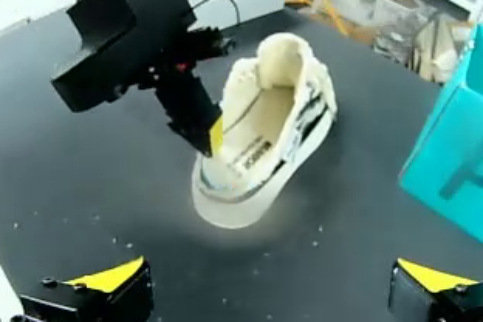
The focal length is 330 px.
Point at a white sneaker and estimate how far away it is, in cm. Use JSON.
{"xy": [260, 130], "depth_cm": 33.5}
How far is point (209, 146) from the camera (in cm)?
28.2
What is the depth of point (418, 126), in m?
0.463
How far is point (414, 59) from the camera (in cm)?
162.7
